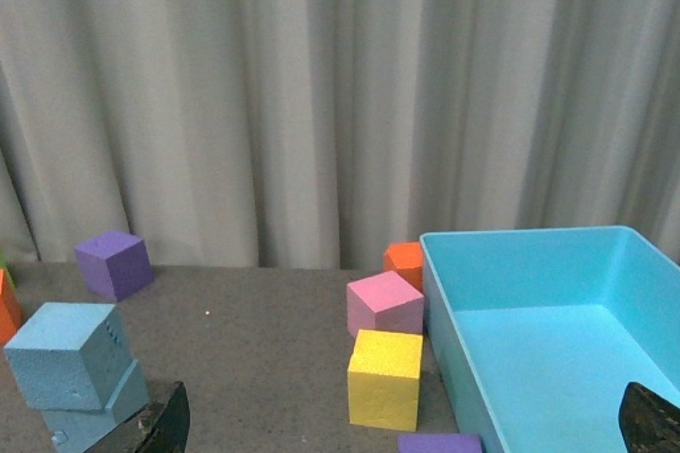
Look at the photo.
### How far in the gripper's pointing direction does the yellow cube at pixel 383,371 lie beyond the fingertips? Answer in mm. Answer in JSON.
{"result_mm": 256}

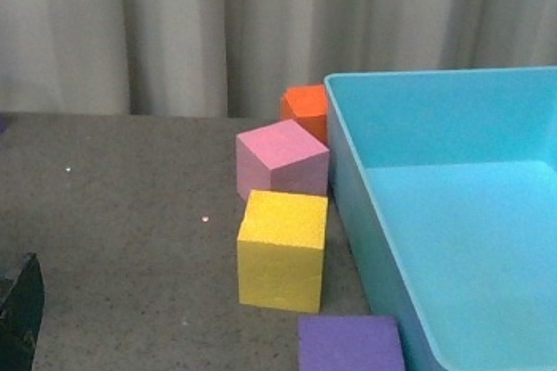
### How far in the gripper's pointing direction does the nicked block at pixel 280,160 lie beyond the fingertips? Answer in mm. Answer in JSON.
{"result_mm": 357}

